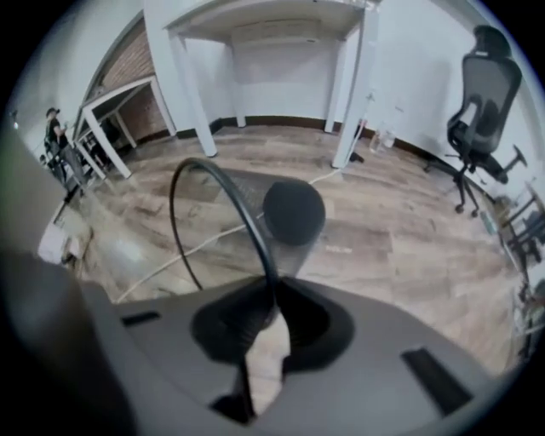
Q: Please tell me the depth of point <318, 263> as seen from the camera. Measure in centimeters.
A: 35.4 cm
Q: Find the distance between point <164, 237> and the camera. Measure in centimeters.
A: 42.4 cm
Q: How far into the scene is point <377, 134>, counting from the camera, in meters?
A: 0.670 m
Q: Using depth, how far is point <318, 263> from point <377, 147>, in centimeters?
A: 92.8 cm
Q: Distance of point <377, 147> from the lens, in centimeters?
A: 70.5 cm
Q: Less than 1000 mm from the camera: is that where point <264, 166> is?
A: yes
